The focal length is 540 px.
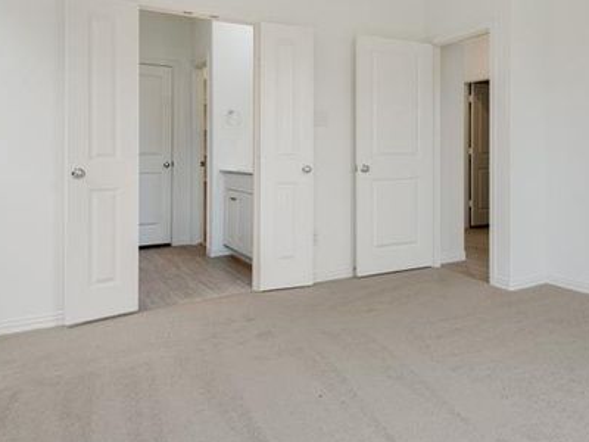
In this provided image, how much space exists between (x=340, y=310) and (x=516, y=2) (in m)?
2.58

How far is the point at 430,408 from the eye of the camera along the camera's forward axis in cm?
221

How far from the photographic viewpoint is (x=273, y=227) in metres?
4.21

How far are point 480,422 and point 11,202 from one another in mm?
2925

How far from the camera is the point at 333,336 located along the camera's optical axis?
3.15 metres

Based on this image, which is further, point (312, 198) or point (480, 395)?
point (312, 198)

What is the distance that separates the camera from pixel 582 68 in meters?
3.57

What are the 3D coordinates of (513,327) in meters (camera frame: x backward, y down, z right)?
(-3.08, 0.63, 1.30)

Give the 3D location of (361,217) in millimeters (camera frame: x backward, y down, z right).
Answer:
(-4488, -45, 588)

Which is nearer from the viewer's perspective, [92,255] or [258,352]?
[258,352]

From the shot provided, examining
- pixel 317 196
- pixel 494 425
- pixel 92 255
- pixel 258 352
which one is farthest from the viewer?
pixel 317 196

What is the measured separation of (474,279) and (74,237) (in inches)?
111

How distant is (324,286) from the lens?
4308 mm

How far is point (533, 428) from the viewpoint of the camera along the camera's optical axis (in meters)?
1.98

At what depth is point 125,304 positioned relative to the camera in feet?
12.5

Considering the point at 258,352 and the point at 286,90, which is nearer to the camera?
the point at 258,352

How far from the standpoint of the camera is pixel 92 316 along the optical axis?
12.2 ft

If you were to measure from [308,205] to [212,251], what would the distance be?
1838 millimetres

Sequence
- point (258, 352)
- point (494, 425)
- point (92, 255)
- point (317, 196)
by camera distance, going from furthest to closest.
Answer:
point (317, 196) → point (92, 255) → point (258, 352) → point (494, 425)

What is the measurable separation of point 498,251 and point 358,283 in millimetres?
1124

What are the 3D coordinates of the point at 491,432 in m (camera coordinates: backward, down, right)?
(-1.98, 0.77, 0.74)

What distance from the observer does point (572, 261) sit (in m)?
3.82

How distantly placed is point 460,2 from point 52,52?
2.96 m
